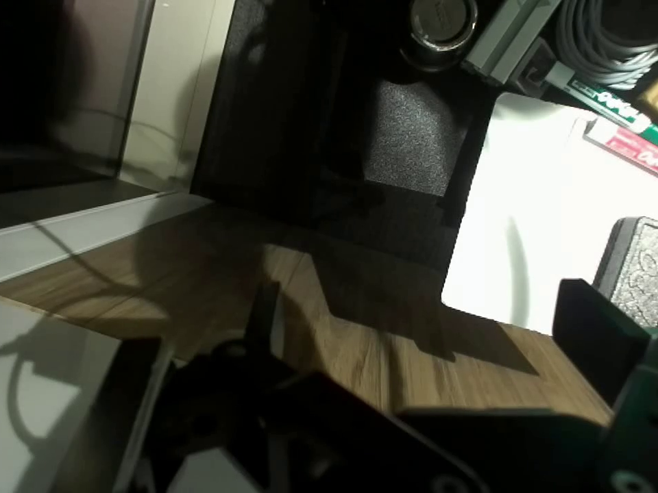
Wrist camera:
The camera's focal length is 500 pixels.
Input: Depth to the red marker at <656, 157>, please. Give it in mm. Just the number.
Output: 430
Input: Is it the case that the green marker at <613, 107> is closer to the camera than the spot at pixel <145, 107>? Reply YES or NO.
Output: YES
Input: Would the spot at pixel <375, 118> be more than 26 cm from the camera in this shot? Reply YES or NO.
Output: YES
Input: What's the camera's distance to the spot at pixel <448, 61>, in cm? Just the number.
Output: 46.1
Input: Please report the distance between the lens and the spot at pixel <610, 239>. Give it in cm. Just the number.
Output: 44.3
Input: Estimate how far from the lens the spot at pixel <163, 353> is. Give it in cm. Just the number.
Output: 11.1
